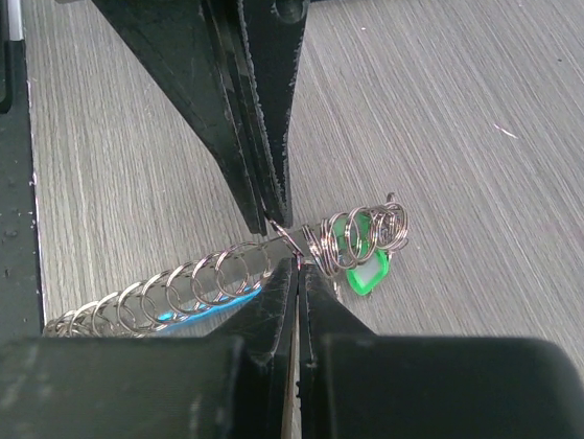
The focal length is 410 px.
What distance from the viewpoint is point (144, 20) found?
8.1cm

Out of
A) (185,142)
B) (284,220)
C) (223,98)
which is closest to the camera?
(223,98)

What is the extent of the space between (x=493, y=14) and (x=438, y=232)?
0.265m

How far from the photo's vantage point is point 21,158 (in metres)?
0.289

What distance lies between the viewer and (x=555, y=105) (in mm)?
371

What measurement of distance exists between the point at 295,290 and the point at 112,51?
30.9 cm

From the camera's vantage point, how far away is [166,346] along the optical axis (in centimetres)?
3.4

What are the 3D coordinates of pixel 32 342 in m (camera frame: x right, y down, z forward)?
(-0.022, 0.010, 0.035)

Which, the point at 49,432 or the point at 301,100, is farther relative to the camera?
the point at 301,100

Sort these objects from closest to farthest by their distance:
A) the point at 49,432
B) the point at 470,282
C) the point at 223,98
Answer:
the point at 49,432 → the point at 223,98 → the point at 470,282

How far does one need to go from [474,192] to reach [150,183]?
0.247 meters

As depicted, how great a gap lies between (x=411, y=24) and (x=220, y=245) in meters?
0.285

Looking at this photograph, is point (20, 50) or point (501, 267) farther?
point (20, 50)

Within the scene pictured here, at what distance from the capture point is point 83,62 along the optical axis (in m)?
0.329

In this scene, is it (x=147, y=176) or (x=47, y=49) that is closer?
(x=147, y=176)

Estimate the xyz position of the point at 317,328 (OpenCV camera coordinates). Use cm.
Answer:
(0.5, 2.3, 8.5)

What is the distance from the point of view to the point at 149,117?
0.315 m

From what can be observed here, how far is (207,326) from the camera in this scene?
0.847 feet

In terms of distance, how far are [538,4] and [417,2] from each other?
141 millimetres

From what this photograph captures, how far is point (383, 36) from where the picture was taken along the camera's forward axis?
380mm

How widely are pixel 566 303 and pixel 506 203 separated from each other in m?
0.086

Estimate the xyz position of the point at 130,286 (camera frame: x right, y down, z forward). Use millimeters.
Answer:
(-102, 43, 260)

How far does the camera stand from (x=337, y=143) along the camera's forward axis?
12.79 inches
